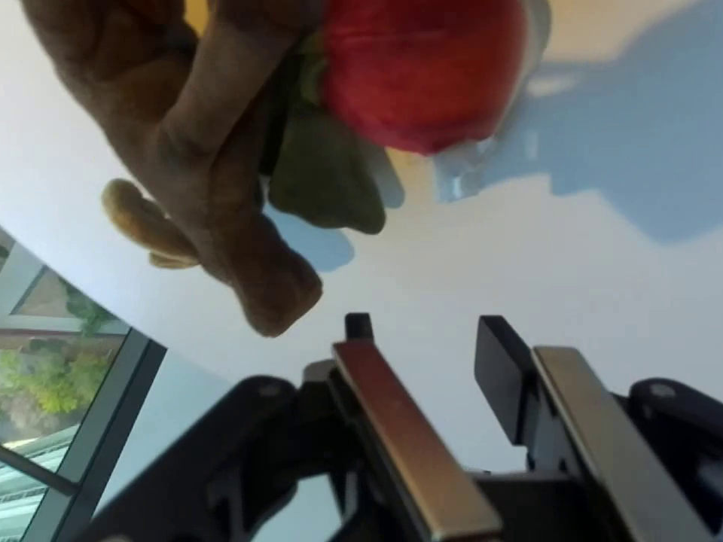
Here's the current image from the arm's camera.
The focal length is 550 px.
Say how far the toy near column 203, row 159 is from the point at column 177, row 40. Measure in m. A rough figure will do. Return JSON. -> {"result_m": 0.06}
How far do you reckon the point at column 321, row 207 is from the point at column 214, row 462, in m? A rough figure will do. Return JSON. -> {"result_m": 0.19}
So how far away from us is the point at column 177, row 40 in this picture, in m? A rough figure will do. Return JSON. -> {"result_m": 0.23}
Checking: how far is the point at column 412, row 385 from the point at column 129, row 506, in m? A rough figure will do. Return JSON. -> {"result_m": 0.41}
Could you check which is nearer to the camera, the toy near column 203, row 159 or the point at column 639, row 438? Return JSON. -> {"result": "point at column 639, row 438"}
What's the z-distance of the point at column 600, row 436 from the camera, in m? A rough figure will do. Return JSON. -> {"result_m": 0.10}
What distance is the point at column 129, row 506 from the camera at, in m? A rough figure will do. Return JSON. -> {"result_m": 0.08}
